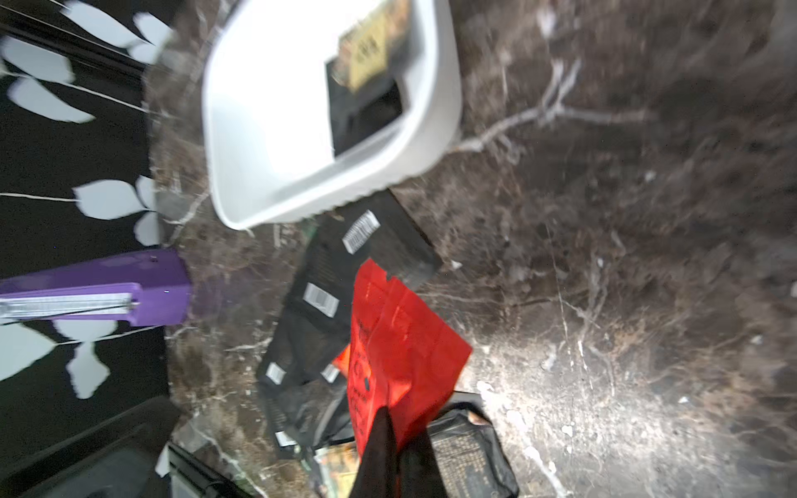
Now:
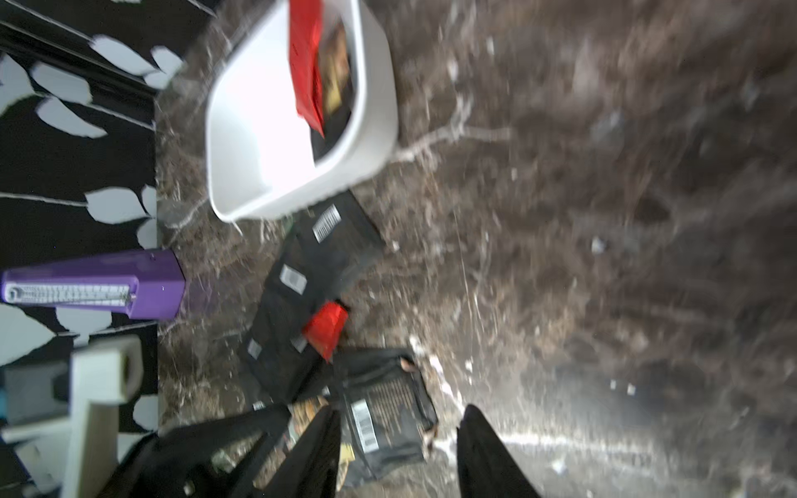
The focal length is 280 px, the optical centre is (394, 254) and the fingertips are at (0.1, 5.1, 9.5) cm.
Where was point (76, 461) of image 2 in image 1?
out of view
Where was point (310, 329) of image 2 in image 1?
[343, 361]
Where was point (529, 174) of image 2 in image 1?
[676, 175]
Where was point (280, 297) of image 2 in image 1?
[305, 320]
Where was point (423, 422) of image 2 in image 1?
[500, 490]
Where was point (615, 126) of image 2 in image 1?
out of view
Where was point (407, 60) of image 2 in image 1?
[473, 13]
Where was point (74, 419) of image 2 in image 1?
out of view
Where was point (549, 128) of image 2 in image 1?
[718, 105]
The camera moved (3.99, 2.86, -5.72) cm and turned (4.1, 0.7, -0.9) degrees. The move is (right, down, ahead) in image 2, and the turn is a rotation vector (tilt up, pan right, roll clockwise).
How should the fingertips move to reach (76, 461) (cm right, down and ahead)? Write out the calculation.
Match in image 1: out of view, so can't triangulate
Estimated depth ≈ 13.9 cm
Right of the camera ≈ -15.9 cm
Down from the camera ≈ 9.6 cm
From the fingertips = (right, down, depth) - fingertips = (-15.9, 9.6, 13.9) - (0.1, 5.1, 9.5) = (-16.0, 4.5, 4.4) cm
If I closed now, would that point be between the fingertips? no
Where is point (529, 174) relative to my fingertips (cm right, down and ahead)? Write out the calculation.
Match in image 1: (676, 175)
Lens distortion: small
Without the rotation = (676, 175) rotated by (-4.1, -0.7, 0.9) degrees = (666, 201)
Shift in x = 666 - 529 = 137 px
Pixels from centre = 666 - 394 = 272 px
Depth = (focal length · move right - pixels from centre · move ahead) / shift = (280 · 3.99 - 272 · (-5.72)) / 137 = (1117.2 - (-1555.84)) / 137 = 2673.04 / 137 = 19.5 cm
Right of the camera ≈ 9.5 cm
Down from the camera ≈ -5.3 cm
From the fingertips = (right, down, depth) - fingertips = (9.5, -5.3, 19.5) - (0.1, 5.1, 9.5) = (9.4, -10.4, 10.0) cm
If I closed now, would that point be between the fingertips? no
